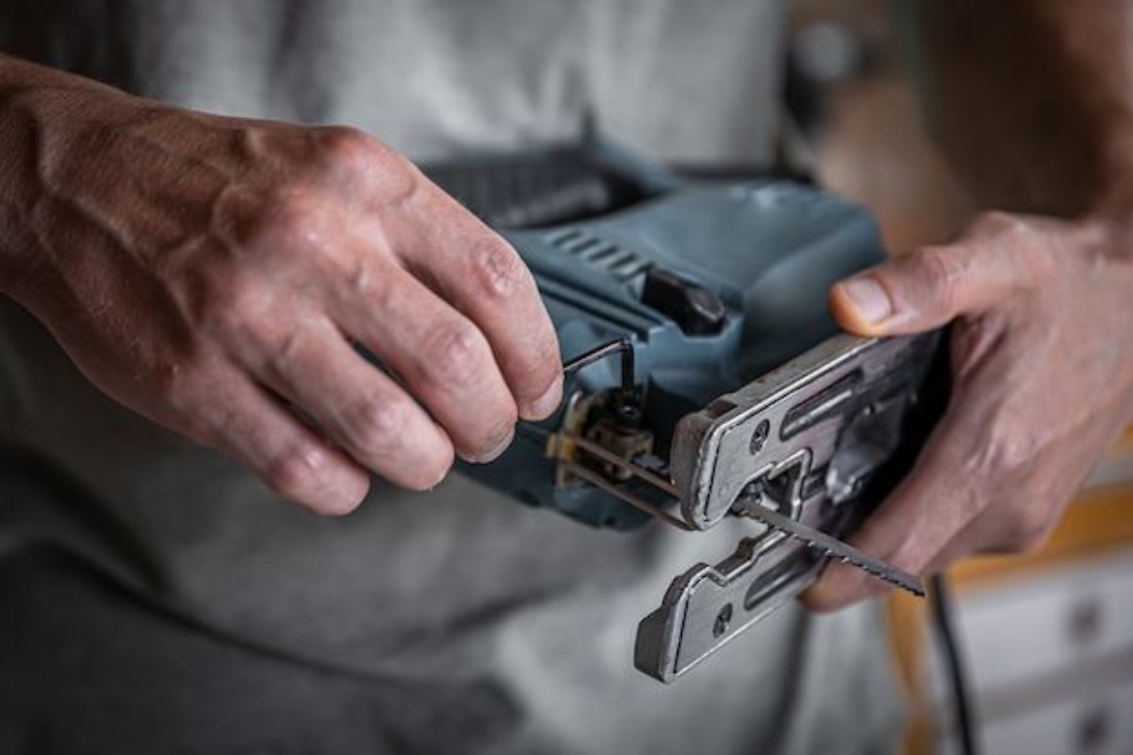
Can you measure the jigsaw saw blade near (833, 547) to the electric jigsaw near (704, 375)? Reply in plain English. Between the jigsaw saw blade near (833, 547) and the electric jigsaw near (704, 375), the distance is 7.6 cm.
